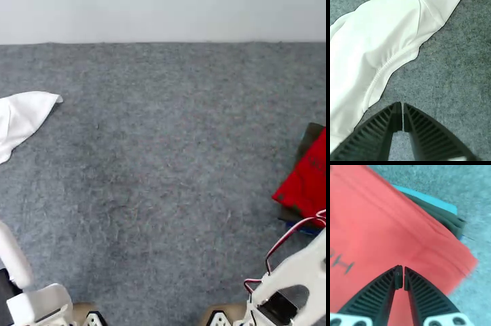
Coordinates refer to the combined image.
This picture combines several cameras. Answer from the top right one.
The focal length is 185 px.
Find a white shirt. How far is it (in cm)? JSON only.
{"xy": [372, 56], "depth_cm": 27.4}
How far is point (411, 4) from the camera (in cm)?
26.8
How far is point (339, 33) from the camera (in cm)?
27.5
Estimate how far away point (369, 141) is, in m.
0.093
